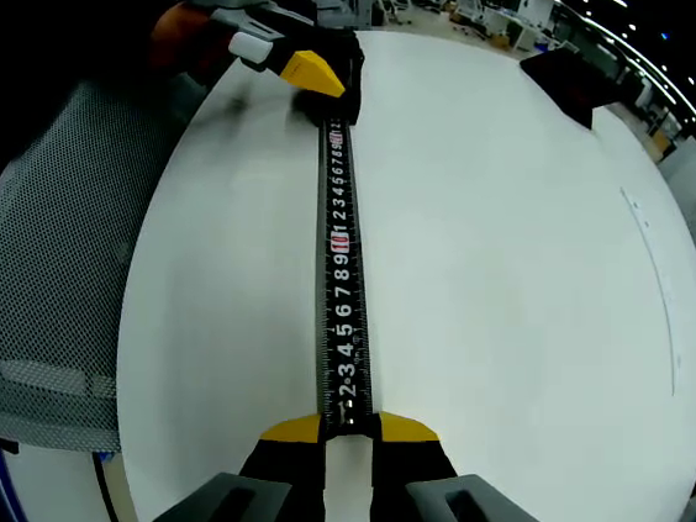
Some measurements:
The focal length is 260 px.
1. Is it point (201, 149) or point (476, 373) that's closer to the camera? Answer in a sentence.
When point (201, 149) and point (476, 373) are compared by distance to the camera, the closer is point (476, 373).
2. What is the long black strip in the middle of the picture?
A tape measure with white numbers
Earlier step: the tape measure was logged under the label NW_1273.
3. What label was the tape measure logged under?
The tape measure was logged under the label NW_1273.
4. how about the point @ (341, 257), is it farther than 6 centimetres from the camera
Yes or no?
Yes.
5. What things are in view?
Tape measure, two grippers, white table, mesh chair, office background
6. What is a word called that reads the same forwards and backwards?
A word that reads the same forwards and backwards is called a palindrome.
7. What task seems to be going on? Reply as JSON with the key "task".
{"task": "pulling out a tape measure with two grippers"}
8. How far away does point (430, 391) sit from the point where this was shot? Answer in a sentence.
Point (430, 391) lies at roughly 12.4 centimetres from the camera.
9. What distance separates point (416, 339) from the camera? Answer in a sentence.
Point (416, 339) sits 13.7 centimetres from the camera.
